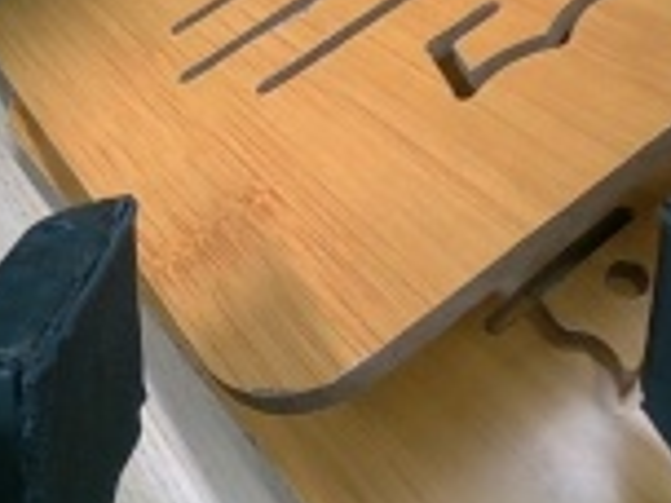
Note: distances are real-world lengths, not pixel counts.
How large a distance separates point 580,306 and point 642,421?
1.8 centimetres

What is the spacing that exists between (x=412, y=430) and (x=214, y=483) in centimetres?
3.1

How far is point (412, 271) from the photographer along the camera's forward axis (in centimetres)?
10.8

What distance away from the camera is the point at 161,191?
0.134 metres

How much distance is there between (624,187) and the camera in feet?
0.336

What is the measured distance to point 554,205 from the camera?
0.356 feet

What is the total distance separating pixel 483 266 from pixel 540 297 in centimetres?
3.5

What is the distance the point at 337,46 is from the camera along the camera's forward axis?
0.471 feet

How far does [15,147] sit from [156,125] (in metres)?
0.047

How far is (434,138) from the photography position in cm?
12.2

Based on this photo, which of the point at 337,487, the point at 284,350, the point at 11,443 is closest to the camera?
the point at 11,443

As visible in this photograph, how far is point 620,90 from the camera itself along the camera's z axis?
0.117 metres

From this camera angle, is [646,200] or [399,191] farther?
[646,200]

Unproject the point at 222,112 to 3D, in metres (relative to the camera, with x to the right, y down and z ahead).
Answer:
(-0.017, -0.021, 0.142)

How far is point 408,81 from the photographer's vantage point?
0.433ft

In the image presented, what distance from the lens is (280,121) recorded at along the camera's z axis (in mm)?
136

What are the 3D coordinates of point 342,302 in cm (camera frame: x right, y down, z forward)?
(0.1, 0.6, 10.9)

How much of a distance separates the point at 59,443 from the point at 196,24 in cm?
10.4

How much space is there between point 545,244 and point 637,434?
0.033 meters

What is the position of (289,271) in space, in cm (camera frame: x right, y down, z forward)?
(-0.6, 0.2, 11.5)

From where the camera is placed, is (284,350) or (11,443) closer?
(11,443)

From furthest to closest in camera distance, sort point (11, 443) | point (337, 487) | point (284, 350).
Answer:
point (337, 487)
point (284, 350)
point (11, 443)
